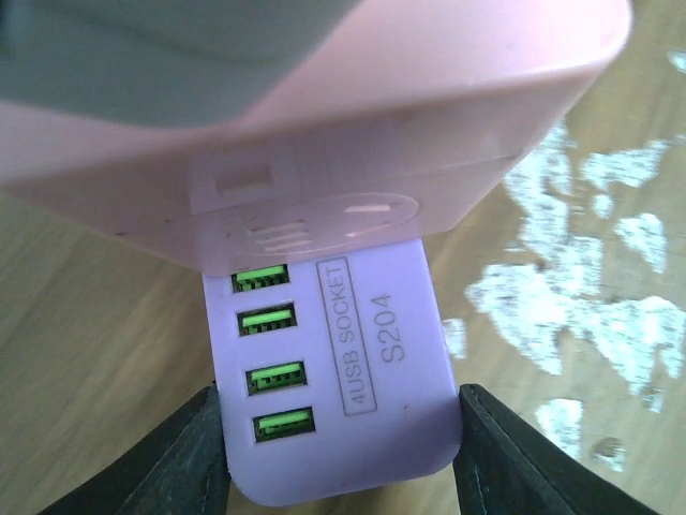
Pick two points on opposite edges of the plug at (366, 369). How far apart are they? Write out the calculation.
Actual size ≈ 4.8 cm
Edge pixels: (219, 395), (448, 356)
Size in the image = √((448 − 219)² + (395 − 356)²) = 232 px
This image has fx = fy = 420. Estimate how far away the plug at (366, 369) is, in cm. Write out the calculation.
Depth = focal length × actual size / size in the image = 420 × 4.8 / 232 = 8.7 cm
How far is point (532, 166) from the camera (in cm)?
13.0
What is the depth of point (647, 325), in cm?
12.1
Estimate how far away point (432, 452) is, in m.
0.083
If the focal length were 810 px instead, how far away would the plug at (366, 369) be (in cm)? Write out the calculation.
Depth = focal length × actual size / size in the image = 810 × 4.8 / 232 = 16.8 cm
